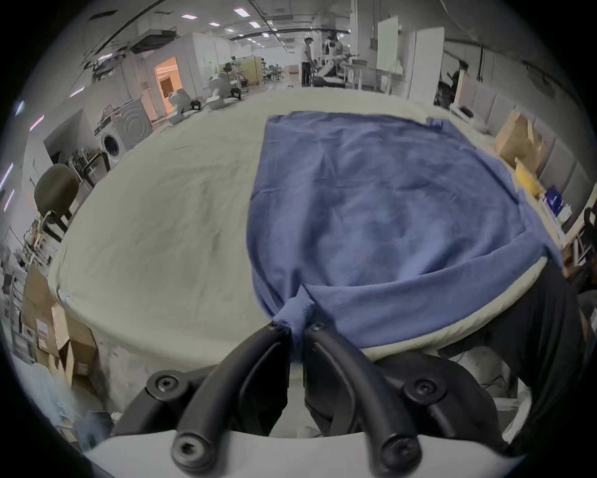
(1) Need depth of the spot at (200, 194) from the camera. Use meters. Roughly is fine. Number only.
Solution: 0.19
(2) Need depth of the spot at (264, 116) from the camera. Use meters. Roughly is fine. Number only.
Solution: 0.36
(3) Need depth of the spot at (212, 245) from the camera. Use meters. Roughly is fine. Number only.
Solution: 0.15
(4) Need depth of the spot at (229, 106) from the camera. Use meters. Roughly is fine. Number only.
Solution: 0.55
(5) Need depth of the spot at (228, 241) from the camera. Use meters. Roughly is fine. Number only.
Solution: 0.15
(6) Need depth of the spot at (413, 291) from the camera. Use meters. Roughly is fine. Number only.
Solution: 0.10
